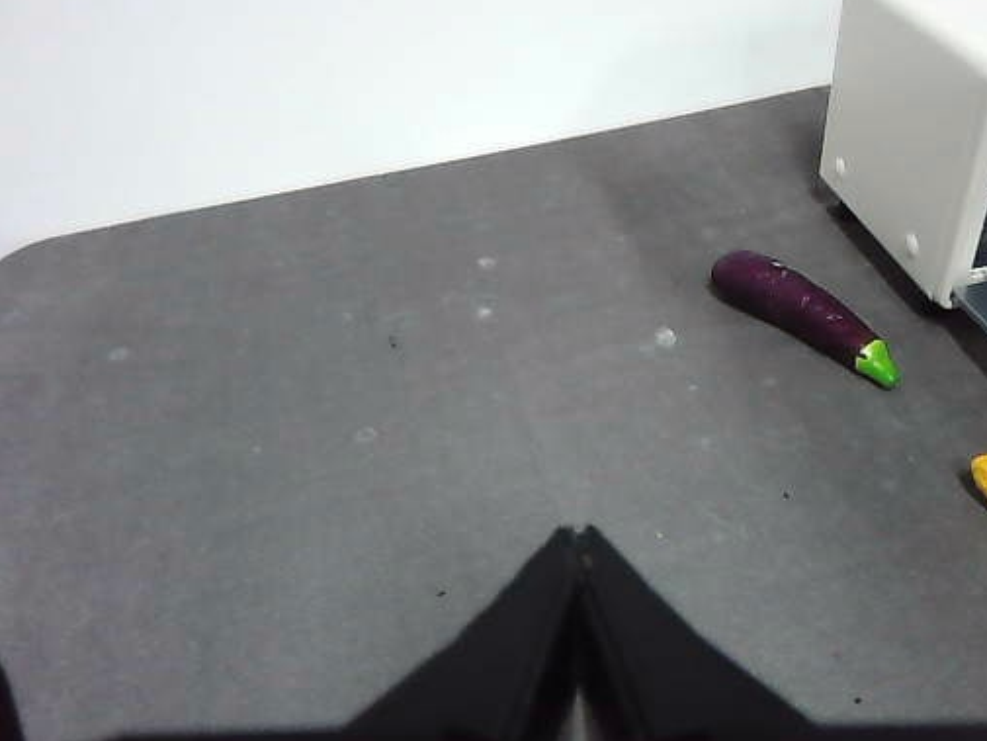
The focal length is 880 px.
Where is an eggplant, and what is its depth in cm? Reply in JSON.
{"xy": [753, 282], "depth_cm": 65.7}
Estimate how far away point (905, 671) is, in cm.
45.4
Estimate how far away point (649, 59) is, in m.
0.891
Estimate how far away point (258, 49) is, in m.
0.781
